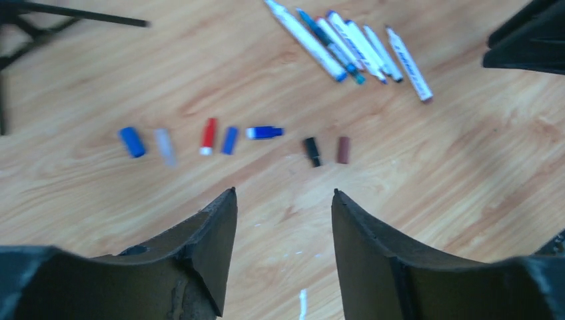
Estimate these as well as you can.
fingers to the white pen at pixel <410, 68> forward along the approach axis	230 millimetres
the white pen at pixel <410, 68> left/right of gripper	right
